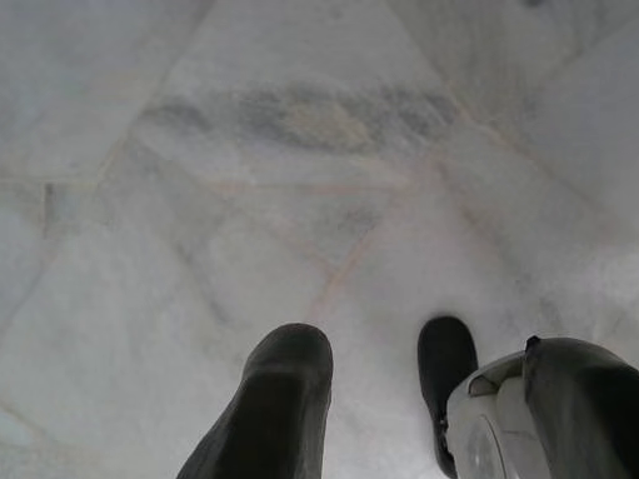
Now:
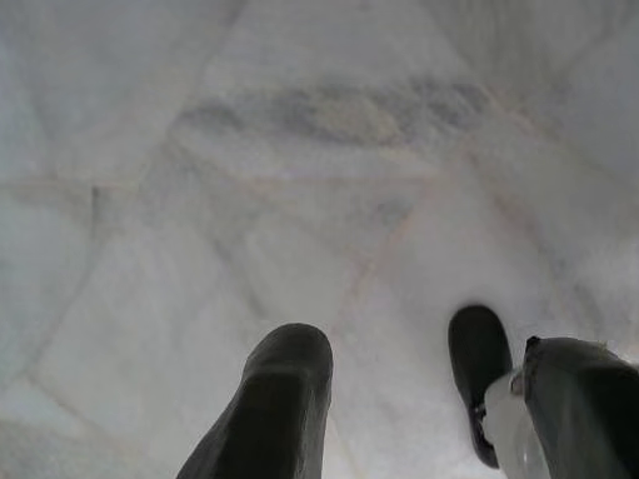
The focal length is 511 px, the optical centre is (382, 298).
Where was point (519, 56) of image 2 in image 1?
[491, 70]
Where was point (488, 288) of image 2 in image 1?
[457, 299]
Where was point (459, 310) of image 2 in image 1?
[429, 321]
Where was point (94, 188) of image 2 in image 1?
[48, 185]
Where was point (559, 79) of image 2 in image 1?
[530, 94]
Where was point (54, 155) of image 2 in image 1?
[5, 149]
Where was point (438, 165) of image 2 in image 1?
[408, 175]
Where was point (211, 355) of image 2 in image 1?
[171, 363]
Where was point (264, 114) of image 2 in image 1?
[231, 116]
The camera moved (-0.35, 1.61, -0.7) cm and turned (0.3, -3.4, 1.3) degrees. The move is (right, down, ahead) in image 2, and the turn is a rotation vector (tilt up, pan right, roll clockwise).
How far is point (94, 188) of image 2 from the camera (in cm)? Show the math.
In image 1: (48, 185)
Lens distortion: small
Without the rotation = (48, 185) rotated by (-0.3, 3.4, -1.3) degrees = (88, 199)
Disparity in y = 199 − 188 = 11 px
Pixels from centre = 199 − 298 = -99 px
Depth = (focal length × move down − pixels from centre × move ahead) ÷ disparity = (511 × 1.61 − (-99) × (-0.7)) ÷ 11 = (822.71 − 69.3) ÷ 11 = 753.41 ÷ 11 = 68.5 cm
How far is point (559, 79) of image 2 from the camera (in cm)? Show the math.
In image 1: (530, 94)
Lens distortion: small
Without the rotation = (530, 94) rotated by (-0.3, 3.4, -1.3) degrees = (558, 90)
Disparity in y = 90 − 79 = 11 px
Pixels from centre = 90 − 298 = -208 px
Depth = (focal length × move down − pixels from centre × move ahead) ÷ disparity = (511 × 1.61 − (-208) × (-0.7)) ÷ 11 = (822.71 − 145.6) ÷ 11 = 677.11 ÷ 11 = 61.6 cm
